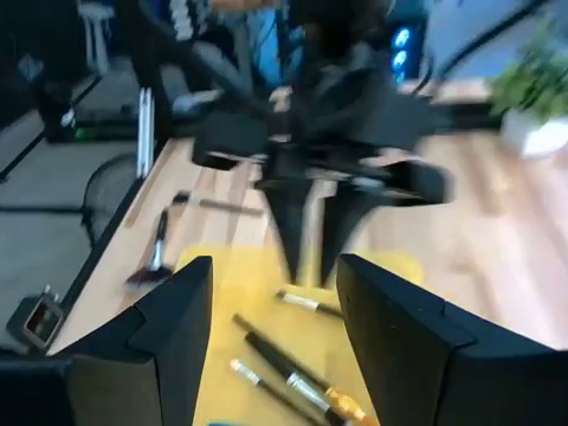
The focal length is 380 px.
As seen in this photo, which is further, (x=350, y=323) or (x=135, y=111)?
(x=135, y=111)

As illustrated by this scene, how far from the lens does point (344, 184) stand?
10.67 inches

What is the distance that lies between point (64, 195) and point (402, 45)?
2081 millimetres

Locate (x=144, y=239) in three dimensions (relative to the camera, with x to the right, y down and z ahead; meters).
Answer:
(-0.204, 0.039, 0.546)

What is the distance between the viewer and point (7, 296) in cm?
155.9

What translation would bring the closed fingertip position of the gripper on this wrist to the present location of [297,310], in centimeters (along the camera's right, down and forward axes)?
(1.5, 9.3, 33.3)

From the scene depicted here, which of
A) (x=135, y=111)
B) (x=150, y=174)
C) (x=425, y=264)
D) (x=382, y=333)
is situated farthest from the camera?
(x=135, y=111)

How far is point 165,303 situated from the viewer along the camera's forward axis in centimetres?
7.4

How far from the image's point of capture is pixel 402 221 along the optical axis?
20.94 inches

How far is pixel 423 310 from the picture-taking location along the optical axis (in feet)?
0.252

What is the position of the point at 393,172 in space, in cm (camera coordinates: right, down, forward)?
(7.8, -2.9, 28.5)

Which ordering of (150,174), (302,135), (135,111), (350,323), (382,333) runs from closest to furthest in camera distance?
(382,333) → (350,323) → (302,135) → (150,174) → (135,111)

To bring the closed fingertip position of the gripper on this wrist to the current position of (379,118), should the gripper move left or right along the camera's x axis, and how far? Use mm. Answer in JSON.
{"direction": "right", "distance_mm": 51}

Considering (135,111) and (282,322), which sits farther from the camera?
(135,111)

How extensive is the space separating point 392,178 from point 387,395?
21.6cm

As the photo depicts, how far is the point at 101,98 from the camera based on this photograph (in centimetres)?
291.1

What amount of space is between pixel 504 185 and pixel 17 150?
9.565ft

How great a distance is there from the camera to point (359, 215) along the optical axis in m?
0.273

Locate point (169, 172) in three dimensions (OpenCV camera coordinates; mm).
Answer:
(-203, -72, 665)

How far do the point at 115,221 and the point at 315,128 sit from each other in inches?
17.48

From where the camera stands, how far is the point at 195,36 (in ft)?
5.639

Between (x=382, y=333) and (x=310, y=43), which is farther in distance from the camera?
(x=310, y=43)

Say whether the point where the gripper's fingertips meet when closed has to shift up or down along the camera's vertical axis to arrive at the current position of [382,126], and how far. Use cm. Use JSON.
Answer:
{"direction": "up", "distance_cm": 6.5}

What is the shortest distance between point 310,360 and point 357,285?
326 mm

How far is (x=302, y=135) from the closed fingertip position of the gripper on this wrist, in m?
0.157

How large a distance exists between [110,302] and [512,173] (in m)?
0.583

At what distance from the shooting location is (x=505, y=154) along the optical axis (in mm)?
615
